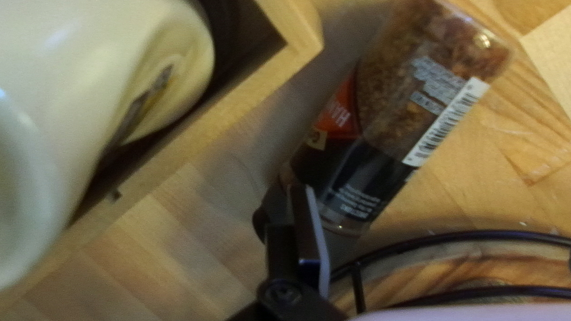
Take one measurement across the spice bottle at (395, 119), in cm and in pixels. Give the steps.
True size ~ 4.1 cm
Endpoints: (343, 83), (435, 148)
Size in pixels = sqrt((435 - 343)**2 + (148 - 83)**2) = 113 px
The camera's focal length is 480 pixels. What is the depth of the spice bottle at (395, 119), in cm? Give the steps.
Distance from the camera = focal length * true size / size in pixels = 480 * 4.1 / 113 = 17.4 cm
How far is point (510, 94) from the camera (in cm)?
19.8
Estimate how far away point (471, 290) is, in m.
0.204
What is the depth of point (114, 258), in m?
0.260
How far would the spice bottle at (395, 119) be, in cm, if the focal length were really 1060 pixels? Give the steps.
Distance from the camera = focal length * true size / size in pixels = 1060 * 4.1 / 113 = 38.5 cm
